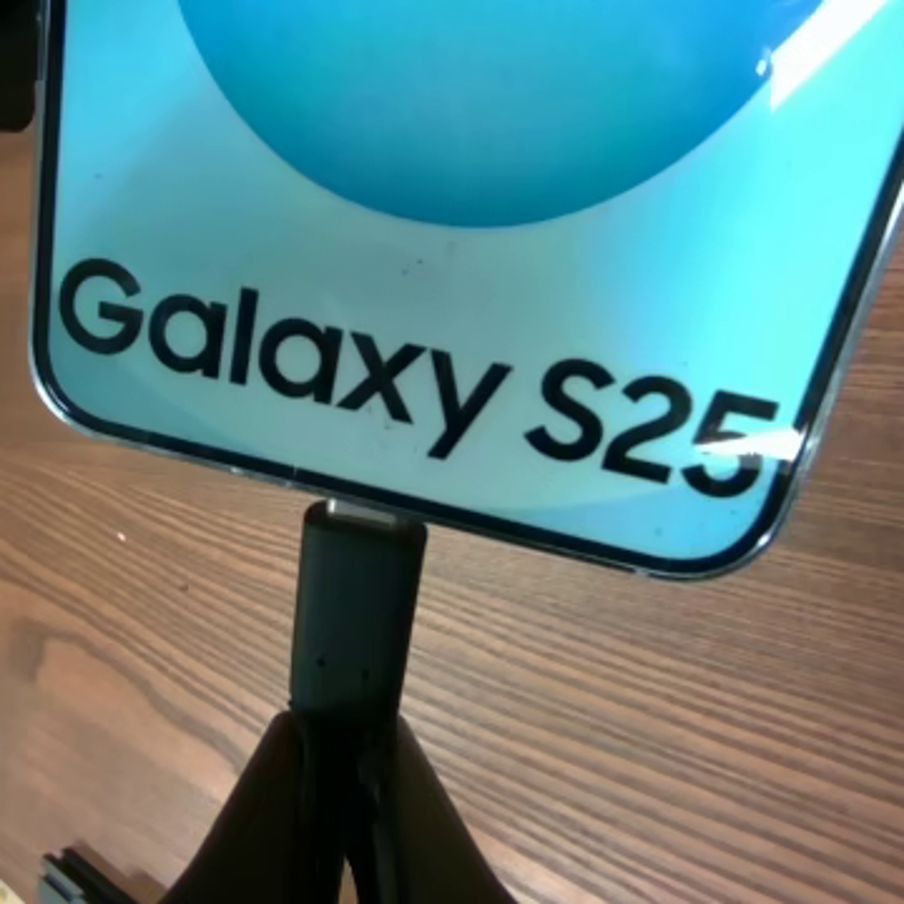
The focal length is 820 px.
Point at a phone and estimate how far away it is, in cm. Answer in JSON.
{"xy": [463, 239], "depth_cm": 6.3}
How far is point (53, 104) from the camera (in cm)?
6.6
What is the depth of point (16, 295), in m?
0.622
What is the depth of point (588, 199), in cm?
6.1
